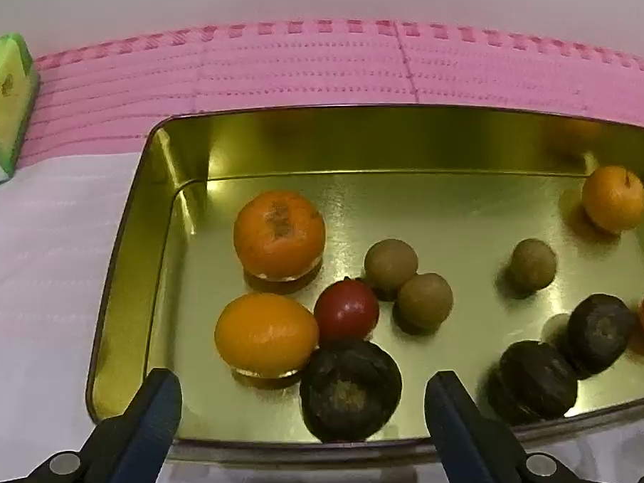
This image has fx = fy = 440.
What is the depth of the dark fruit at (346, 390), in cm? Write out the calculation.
Real span ≈ 3.8 cm
Endpoints: (299, 390), (400, 390)
Span in the image = 400 - 299 = 101 px
Distance = focal length × real span / span in the image = 440 × 3.8 / 101 = 16.6 cm
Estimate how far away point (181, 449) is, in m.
0.133
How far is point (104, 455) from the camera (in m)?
0.075
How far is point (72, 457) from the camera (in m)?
0.073
